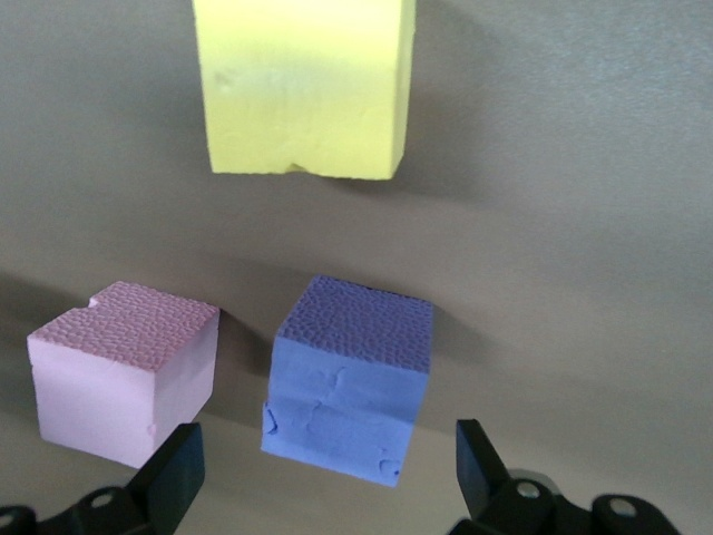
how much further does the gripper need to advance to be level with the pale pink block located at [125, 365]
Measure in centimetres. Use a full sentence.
The remaining forward travel before the fingers are even with the pale pink block located at [125, 365] is 1.8 centimetres.
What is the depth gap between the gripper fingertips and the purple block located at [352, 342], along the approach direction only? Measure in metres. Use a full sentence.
The along-axis distance from the fingertips to the purple block located at [352, 342] works out to 0.005 metres.
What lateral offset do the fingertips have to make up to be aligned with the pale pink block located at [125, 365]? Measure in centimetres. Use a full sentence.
The side-to-side move that centers the gripper on the pale pink block located at [125, 365] is 8.7 centimetres left.
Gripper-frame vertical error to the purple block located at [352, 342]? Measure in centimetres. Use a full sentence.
The TCP, moving up or down in the tool frame to center on the purple block located at [352, 342], needs to go 3.1 centimetres up.
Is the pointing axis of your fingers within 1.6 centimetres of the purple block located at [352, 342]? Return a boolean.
False
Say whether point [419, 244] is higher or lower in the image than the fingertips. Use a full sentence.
In the image, point [419, 244] appears higher than the fingertips.
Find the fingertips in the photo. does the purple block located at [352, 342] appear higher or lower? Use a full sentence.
The purple block located at [352, 342] is higher in the photo.
